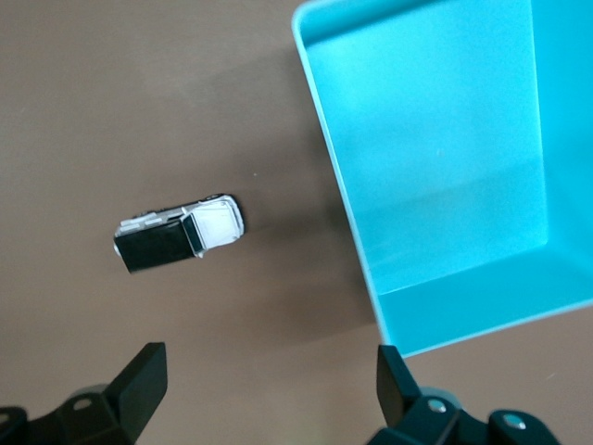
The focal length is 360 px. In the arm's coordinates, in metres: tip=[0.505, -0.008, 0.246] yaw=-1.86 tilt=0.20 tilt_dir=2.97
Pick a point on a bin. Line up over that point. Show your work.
Bin: at (482, 320)
Spot straight below the gripper: (281, 208)
Gap right in the image ≈ 0.199 m
Gap up in the image ≈ -0.096 m
Image right, in the arm's axes = (cos(yaw), sin(yaw)) = (cos(-1.86), sin(-1.86)) = (-0.285, -0.958)
Image up, in the arm's axes = (-sin(yaw), cos(yaw)) = (0.958, -0.285)
Move = gap right × image right + gap up × image up = 0.199 × (-0.285, -0.958) + (-0.096) × (0.958, -0.285) = (-0.149, -0.163) m
Target = tip + move = (0.505, -0.008) + (-0.149, -0.163) = (0.356, -0.171) m
Length of the move = √((-0.149)² + (-0.163)²) = 0.221 m
Already lined up (within 0.02 m)? 0.221 ≥ 0.02, so no
